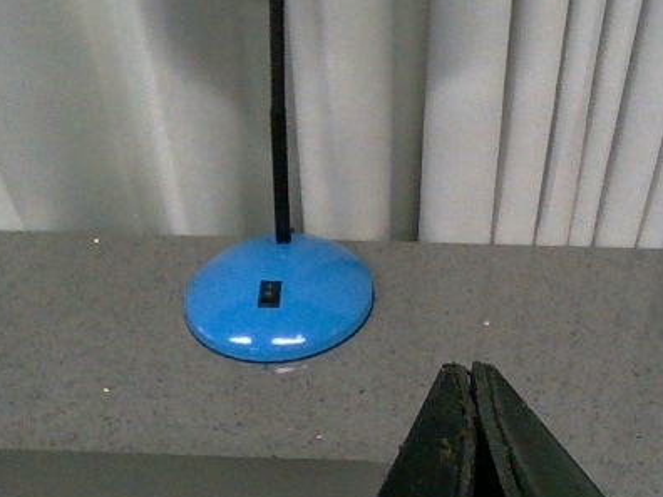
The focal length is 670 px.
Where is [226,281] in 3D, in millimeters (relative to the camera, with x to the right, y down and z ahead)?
(-76, 25, 503)

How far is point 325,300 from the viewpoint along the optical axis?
48.2 cm

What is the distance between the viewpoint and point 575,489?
70mm

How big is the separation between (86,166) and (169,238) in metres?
0.10

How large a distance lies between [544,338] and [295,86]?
0.26m

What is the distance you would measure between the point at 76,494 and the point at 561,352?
1.025 feet

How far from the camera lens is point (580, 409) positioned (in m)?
0.41

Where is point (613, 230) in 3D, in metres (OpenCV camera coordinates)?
(0.241, -0.016, 0.550)

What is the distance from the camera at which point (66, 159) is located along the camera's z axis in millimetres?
602

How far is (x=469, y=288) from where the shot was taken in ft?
1.70

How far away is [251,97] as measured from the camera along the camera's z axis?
57.0 centimetres

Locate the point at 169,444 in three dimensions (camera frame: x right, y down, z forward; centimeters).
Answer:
(-9.4, 11.6, 40.5)

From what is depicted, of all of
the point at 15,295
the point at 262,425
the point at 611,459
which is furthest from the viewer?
the point at 15,295

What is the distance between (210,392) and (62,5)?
33.0 cm

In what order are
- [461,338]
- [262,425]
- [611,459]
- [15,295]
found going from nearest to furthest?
1. [611,459]
2. [262,425]
3. [461,338]
4. [15,295]

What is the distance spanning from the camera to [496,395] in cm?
8.7

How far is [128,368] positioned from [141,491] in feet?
0.35

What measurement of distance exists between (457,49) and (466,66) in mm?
14

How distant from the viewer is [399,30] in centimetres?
49.8

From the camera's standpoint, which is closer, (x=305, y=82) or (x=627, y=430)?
(x=627, y=430)

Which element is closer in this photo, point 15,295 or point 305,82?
point 305,82

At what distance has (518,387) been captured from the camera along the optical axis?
427mm
